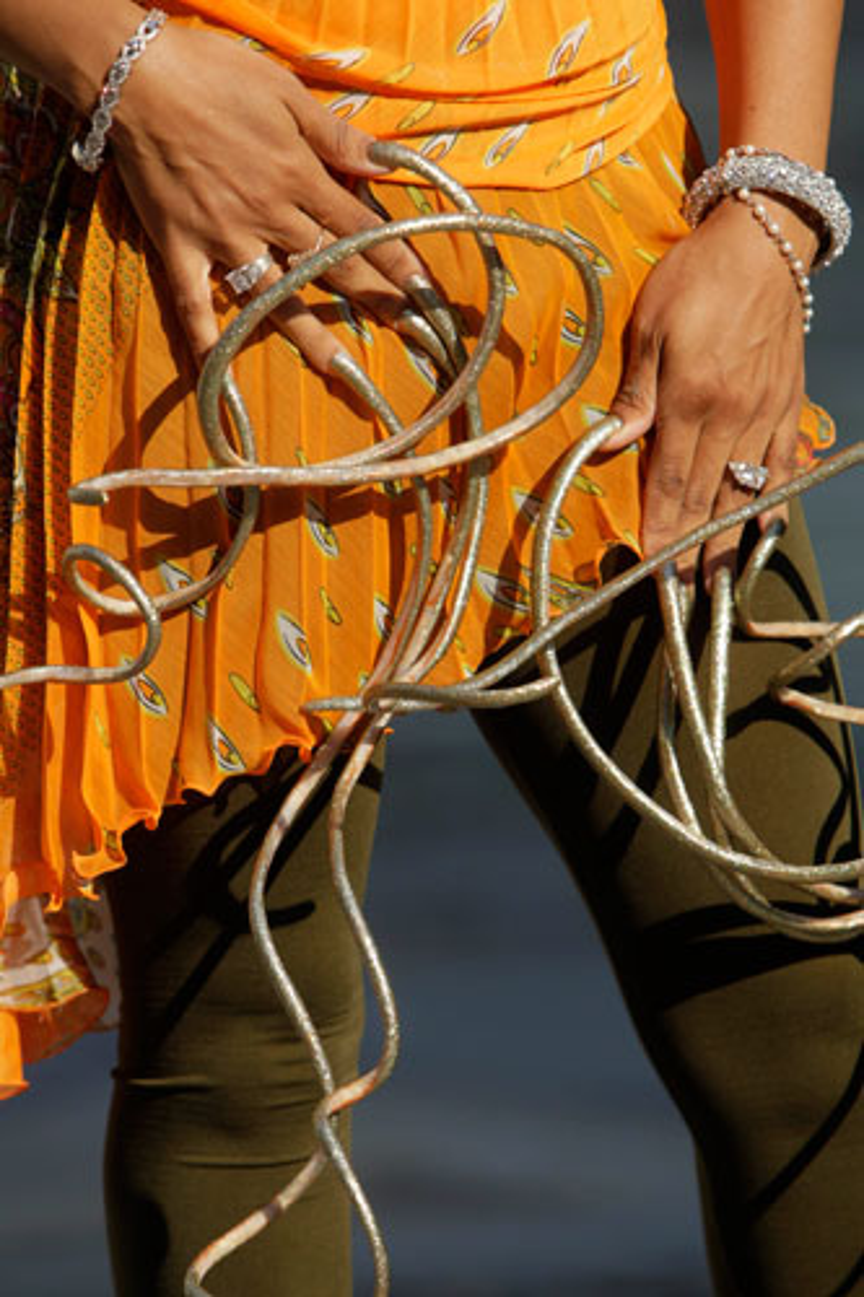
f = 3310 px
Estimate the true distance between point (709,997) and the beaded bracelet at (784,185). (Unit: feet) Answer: 1.2 ft
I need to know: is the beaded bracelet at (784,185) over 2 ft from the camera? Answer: Yes
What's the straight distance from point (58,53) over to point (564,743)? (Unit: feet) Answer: 1.2 ft
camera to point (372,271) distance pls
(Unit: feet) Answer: 4.7 ft
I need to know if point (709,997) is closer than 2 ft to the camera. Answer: No
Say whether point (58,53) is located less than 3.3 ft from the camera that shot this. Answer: No
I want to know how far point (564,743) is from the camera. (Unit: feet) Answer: 4.9 ft
